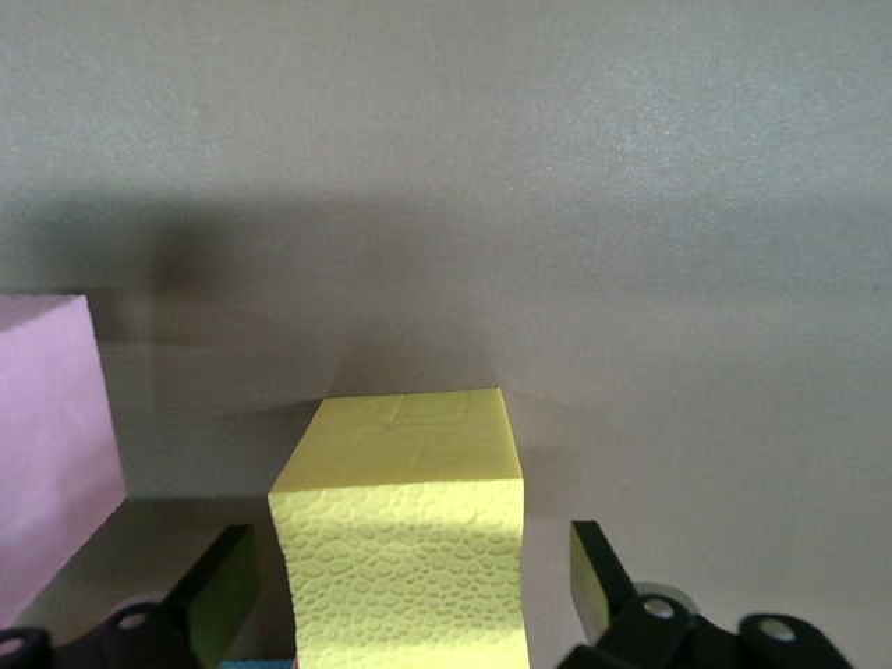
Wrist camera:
1. Which side of the fingers is the pale pink block at (60, 463) on, and how far over?
left: 100 mm
2. What is the vertical displacement of the pale pink block at (60, 463) from the gripper axis in the gripper's own frame?
up: 25 mm
3. How far above or below the gripper's pointing line is the yellow block at (397, 494) in the wrist camera image?
up: 28 mm
